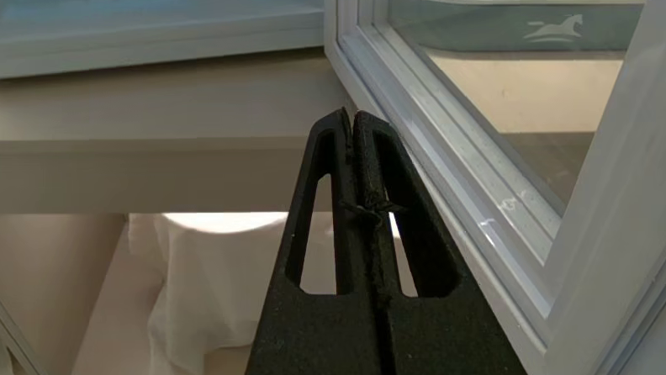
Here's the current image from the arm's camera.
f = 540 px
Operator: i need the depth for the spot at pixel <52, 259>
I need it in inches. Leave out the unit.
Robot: 30.0
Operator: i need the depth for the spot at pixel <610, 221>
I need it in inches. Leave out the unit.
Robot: 8.3
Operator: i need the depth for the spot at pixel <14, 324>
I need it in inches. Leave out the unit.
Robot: 27.0
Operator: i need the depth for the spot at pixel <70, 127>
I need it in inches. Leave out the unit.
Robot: 18.4
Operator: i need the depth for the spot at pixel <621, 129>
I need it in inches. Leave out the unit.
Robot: 7.8
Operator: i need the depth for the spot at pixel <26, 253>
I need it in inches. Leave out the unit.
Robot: 27.5
